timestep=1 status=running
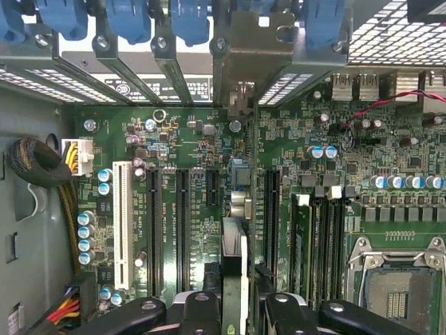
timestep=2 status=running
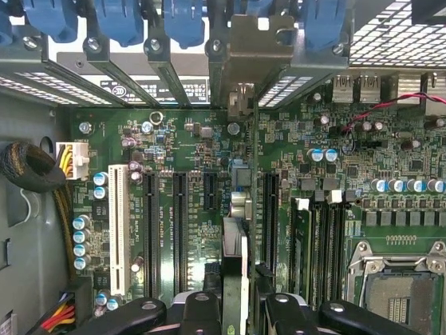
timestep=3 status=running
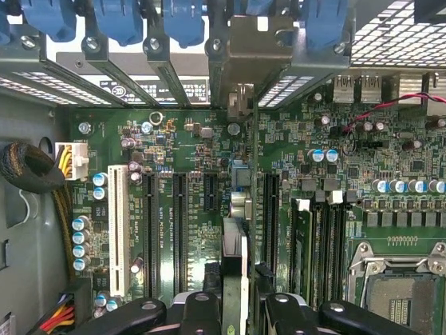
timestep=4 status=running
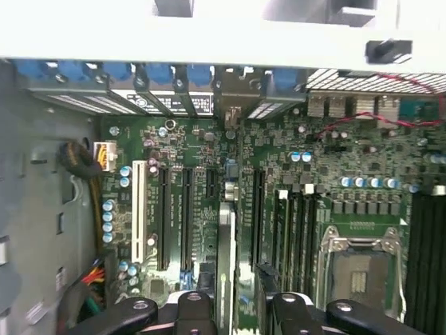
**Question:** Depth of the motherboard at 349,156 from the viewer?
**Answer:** roughly 27.7 cm

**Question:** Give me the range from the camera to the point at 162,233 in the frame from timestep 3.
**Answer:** roughly 21.5 cm

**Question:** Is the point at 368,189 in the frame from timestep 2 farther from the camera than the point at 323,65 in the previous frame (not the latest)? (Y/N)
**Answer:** Y

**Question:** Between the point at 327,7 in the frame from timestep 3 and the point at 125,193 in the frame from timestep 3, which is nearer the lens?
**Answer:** the point at 327,7 in the frame from timestep 3

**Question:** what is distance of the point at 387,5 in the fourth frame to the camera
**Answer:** roughly 29.4 cm

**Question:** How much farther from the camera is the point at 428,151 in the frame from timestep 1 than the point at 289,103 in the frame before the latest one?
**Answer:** 3.2 cm

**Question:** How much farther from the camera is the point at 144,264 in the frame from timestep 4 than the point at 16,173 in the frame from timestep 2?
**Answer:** 12.5 cm

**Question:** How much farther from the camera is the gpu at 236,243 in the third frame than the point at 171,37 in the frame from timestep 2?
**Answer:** 4.2 cm

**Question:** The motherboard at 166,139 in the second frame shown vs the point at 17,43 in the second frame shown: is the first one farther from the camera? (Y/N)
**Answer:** Y

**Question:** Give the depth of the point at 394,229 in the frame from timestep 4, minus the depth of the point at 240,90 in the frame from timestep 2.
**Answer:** 13.1 cm

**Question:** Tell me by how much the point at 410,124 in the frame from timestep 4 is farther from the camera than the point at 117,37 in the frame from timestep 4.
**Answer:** roughly 15.5 cm

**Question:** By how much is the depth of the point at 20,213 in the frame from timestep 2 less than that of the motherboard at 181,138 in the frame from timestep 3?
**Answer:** 4.4 cm

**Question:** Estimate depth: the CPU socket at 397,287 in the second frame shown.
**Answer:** roughly 22.2 cm

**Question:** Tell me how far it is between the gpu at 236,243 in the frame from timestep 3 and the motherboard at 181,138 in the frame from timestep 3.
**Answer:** roughly 9.7 cm

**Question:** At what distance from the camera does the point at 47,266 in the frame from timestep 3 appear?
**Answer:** roughly 19.4 cm

